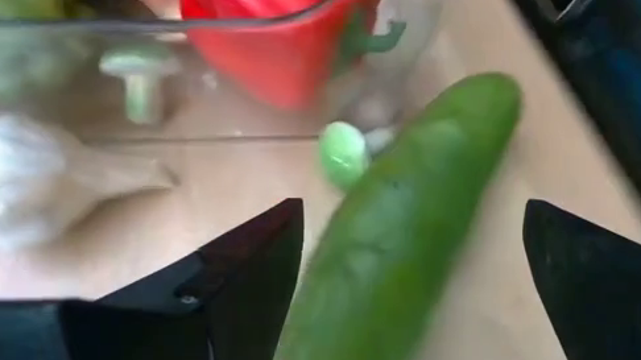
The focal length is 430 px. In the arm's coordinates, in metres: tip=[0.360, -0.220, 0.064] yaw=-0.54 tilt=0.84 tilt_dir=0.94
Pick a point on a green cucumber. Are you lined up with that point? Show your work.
Green cucumber: pixel (391, 244)
Going straight down, the gripper lands at: (400, 248)
Gap right in the picture: about -0.003 m
Gap up in the picture: about 0.002 m
Picture right, in the arm's axes = (cos(yaw), sin(yaw)) = (cos(-0.54), sin(-0.54)) = (0.858, -0.514)
Picture up, in the arm's axes = (-sin(yaw), cos(yaw)) = (0.514, 0.858)
Move = gap right * picture right + gap up * picture up = -0.003 * (0.858, -0.514) + 0.002 * (0.514, 0.858) = (-0.002, 0.003) m
Goal = tip + move = (0.360, -0.220) + (-0.002, 0.003) = (0.358, -0.217) m
Distance to move = sqrt((-0.002)^2 + 0.003^2) = 0.004 m
Lined up (within 0.02 m)? 0.004 < 0.02, so yes
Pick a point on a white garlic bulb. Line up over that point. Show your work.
White garlic bulb: pixel (33, 180)
Going straight down, the gripper lands at: (400, 248)
Gap right in the picture: about -0.121 m
Gap up in the picture: about 0.021 m
Picture right, in the arm's axes = (cos(yaw), sin(yaw)) = (cos(-0.54), sin(-0.54)) = (0.858, -0.514)
Picture up, in the arm's axes = (-sin(yaw), cos(yaw)) = (0.514, 0.858)
Move = gap right * picture right + gap up * picture up = -0.121 * (0.858, -0.514) + 0.021 * (0.514, 0.858) = (-0.093, 0.080) m
Goal = tip + move = (0.360, -0.220) + (-0.093, 0.080) = (0.267, -0.140) m
Distance to move = sqrt((-0.093)^2 + 0.080^2) = 0.123 m
Already lined up (within 0.02 m)? 0.123 >= 0.02, so no
